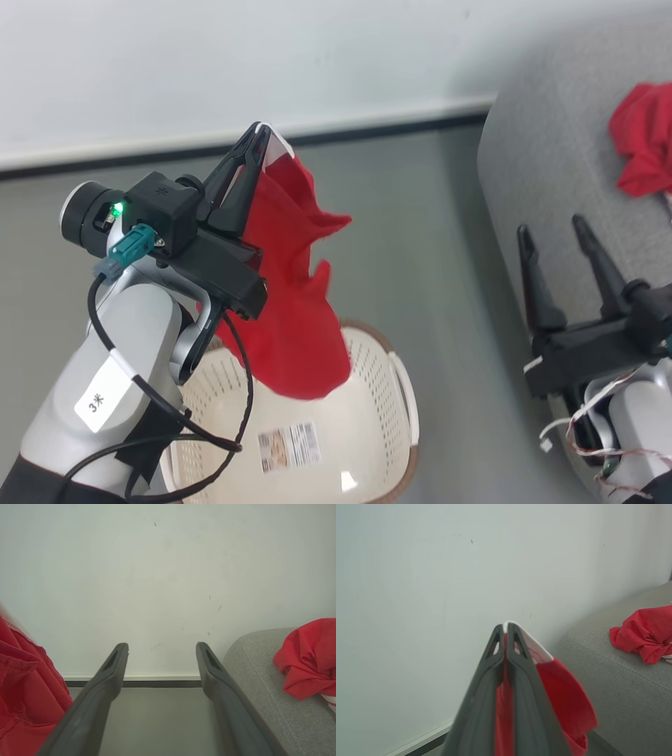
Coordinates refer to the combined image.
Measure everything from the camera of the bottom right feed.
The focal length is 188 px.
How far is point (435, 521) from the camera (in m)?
0.39
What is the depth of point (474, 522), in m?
0.43
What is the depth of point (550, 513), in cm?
54.1
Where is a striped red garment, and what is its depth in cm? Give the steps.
Pixel: (658, 631)
Edges: (654, 607), (663, 656)
Apparent size = √((663 − 654)² + (656 − 607)²) = 50 px
Physical size ≈ 10.9 cm
Distance from the camera = focal length × physical size / apparent size = 188 × 10.9 / 50 = 41.0 cm
